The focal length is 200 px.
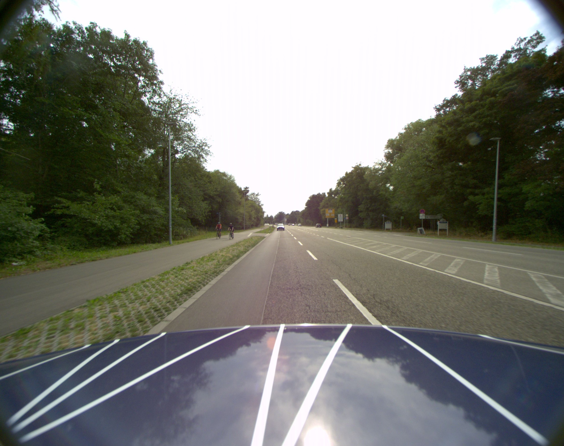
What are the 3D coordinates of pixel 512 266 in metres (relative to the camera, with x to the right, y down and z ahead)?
(8.16, 1.48, 7.04)

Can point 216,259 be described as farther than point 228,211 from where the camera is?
No

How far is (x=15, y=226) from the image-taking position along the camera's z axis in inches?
251

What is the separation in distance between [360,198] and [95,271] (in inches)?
1975

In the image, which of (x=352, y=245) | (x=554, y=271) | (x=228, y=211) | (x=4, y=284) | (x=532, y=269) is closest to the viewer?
(x=4, y=284)

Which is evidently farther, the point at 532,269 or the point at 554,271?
the point at 532,269

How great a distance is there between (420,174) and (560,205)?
13422 mm

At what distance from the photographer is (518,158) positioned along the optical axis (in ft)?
54.6

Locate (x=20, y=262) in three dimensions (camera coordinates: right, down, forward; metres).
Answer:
(-9.34, 1.31, 7.05)

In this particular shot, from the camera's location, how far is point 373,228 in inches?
1757

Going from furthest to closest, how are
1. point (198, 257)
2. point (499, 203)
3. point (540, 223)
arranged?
1. point (499, 203)
2. point (540, 223)
3. point (198, 257)

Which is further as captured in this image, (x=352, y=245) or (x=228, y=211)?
(x=228, y=211)

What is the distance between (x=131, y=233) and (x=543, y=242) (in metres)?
28.8

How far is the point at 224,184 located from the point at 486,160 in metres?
39.6

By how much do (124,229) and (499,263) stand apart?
17550mm

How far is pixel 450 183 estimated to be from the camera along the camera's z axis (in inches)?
823

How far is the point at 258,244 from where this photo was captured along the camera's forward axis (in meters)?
16.5

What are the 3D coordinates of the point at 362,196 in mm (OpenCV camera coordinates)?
(19211, -6971, 48035)

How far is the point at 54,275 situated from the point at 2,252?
155 cm

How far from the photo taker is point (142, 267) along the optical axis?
7.72m

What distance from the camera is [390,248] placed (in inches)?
490

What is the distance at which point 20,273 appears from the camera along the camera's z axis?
6334 mm

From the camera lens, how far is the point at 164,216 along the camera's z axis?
51.7ft
